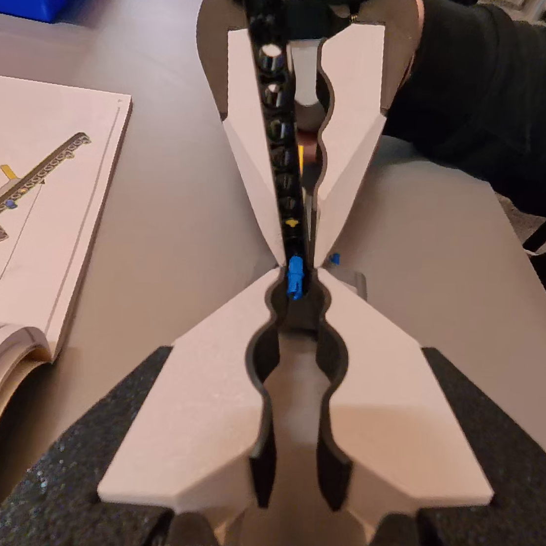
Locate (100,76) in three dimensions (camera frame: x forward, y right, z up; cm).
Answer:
(30.4, -11.9, 13.4)

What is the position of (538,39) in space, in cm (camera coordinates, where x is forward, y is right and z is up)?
(27.4, 18.1, 15.4)

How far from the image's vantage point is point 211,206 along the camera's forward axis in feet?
0.798

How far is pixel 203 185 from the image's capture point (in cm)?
25.4

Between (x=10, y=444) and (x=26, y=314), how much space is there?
5.6 centimetres

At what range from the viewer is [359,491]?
0.210 feet

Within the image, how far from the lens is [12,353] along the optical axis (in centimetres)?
13.8

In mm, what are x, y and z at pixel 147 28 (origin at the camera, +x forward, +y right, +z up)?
(359, -101, 198)

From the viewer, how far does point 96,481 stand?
6.5cm

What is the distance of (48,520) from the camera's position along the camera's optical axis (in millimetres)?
59

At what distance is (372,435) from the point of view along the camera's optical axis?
0.231 ft

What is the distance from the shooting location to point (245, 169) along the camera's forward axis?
0.531 ft

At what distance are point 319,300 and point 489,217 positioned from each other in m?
0.226

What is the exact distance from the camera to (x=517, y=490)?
0.194ft
